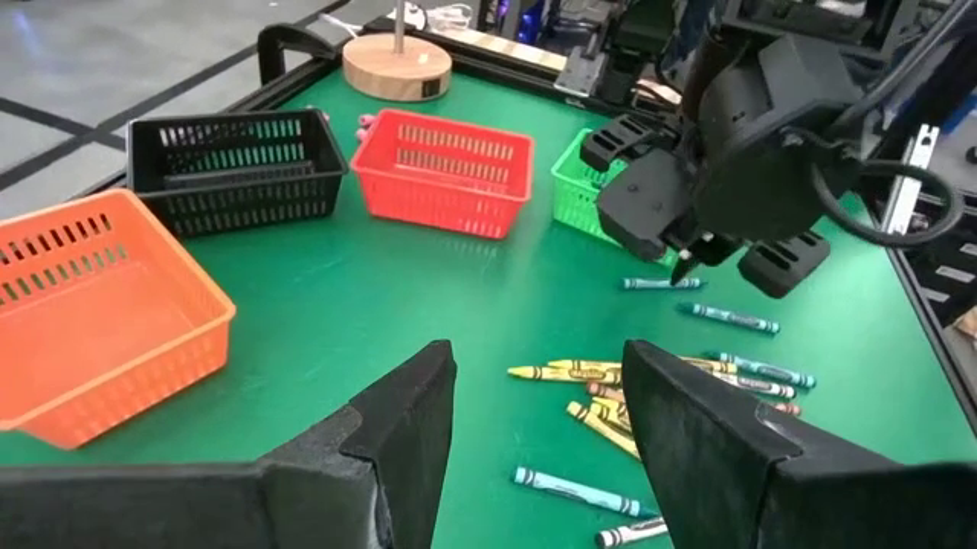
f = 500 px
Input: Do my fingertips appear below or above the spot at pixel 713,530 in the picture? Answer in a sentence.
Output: In the picture, the fingertips are above the spot at pixel 713,530.
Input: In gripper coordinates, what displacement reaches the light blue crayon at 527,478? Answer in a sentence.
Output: It's 1.1 cm right, 15.9 cm down and 14.3 cm forward in the gripper's frame.
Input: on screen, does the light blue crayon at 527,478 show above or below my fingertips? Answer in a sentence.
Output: In the photo, the light blue crayon at 527,478 is below the fingertips.
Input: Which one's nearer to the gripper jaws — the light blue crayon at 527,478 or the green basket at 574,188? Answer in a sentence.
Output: Considering the light blue crayon at 527,478 and the green basket, the one nearest the gripper tips turns out to be the light blue crayon.
